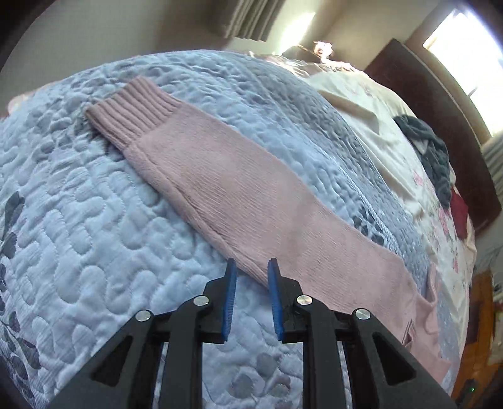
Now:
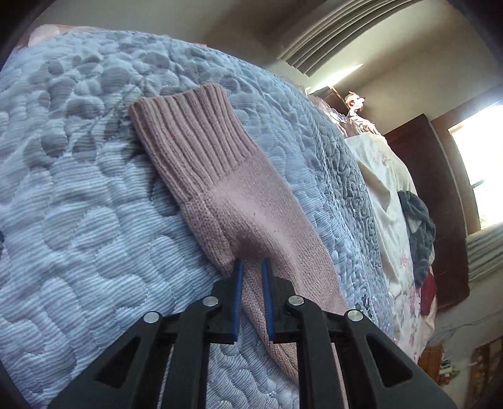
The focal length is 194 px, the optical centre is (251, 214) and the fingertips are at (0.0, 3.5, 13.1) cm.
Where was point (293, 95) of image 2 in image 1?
[220, 57]
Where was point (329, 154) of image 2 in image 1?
[271, 88]
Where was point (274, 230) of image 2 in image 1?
[207, 150]
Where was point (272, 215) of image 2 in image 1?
[205, 141]
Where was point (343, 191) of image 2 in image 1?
[302, 116]
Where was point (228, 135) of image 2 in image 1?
[154, 103]
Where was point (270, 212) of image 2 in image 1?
[202, 139]
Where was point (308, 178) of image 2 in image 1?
[244, 109]
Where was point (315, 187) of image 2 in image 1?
[254, 114]
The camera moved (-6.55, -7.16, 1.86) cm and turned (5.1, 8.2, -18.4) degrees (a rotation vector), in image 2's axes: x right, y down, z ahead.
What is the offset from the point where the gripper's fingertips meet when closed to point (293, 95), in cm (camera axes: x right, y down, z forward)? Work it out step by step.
Same point in image 1: (220, 57)
Lens distortion: large, but it mostly cancels out here
Corrected for the turn = (220, 57) rotated by (-5.1, -8.2, 18.4) degrees = (241, 76)
Disparity in x = 241 − 293 = -52 px
Pixels from centre = 241 − 251 = -10 px
Depth = (focal length × move right − pixels from centre × move ahead) / disparity = (194 × (-6.55) − (-10) × 1.86) / (-52) = (-1270.7 − (-18.6)) / (-52) = -1252.1 / (-52) = 24.1 cm
Right of the camera ≈ 6.1 cm
Down from the camera ≈ -17.4 cm
From the fingertips = (right, down, depth) − fingertips = (6.1, -17.4, 24.1) − (0.0, 3.5, 13.1) = (6.1, -20.9, 11.0) cm
Would the fingertips close on that exact spot? no
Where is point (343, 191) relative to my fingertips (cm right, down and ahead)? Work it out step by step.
Same point in image 1: (302, 116)
Lens distortion: large, but it mostly cancels out here
Corrected for the turn = (302, 116) rotated by (-5.1, -8.2, 18.4) degrees = (296, 155)
Disparity in x = 296 − 343 = -47 px
Pixels from centre = 296 − 251 = 45 px
Depth = (focal length × move right − pixels from centre × move ahead) / disparity = (194 × (-6.55) − 45 × 1.86) / (-47) = (-1270.7 − 83.7) / (-47) = -1354.4 / (-47) = 28.8 cm
Right of the camera ≈ 14.9 cm
Down from the camera ≈ -3.7 cm
From the fingertips = (right, down, depth) − fingertips = (14.9, -3.7, 28.8) − (0.0, 3.5, 13.1) = (14.9, -7.2, 15.7) cm
Would the fingertips close on that exact spot? no
